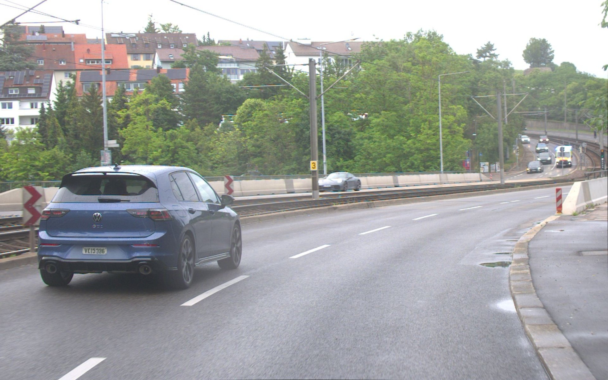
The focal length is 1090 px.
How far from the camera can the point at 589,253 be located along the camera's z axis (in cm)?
1630

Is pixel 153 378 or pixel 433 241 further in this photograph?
pixel 433 241

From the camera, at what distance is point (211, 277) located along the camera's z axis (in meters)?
14.2

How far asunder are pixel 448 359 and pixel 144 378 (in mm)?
2402

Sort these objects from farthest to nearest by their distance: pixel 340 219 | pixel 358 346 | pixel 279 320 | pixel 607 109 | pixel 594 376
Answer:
pixel 340 219 → pixel 607 109 → pixel 279 320 → pixel 358 346 → pixel 594 376

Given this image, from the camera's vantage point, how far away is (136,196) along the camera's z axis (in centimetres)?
1169

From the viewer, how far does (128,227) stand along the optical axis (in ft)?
37.8

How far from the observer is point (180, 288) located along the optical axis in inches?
481

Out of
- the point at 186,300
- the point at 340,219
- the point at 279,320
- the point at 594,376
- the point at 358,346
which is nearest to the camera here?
the point at 594,376

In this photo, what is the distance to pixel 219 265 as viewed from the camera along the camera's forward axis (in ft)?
47.7

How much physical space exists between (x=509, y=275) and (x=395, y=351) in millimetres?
6114

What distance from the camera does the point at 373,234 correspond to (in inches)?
889

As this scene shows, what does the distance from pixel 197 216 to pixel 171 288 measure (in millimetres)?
1151

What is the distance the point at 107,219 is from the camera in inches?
454

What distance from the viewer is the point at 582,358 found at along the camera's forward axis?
8.24 metres

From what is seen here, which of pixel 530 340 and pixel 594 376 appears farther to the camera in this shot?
pixel 530 340

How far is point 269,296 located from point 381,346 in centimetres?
318

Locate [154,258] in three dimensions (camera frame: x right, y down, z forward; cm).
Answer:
(-158, 77, 1162)

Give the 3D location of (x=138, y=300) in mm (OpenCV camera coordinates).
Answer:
(-1756, 1218, 11687)

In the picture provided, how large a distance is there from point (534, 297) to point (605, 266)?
3.00 m

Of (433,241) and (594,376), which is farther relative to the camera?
(433,241)

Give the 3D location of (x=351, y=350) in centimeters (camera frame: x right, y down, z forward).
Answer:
(40, 133, 886)

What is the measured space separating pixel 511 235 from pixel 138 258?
12008 millimetres
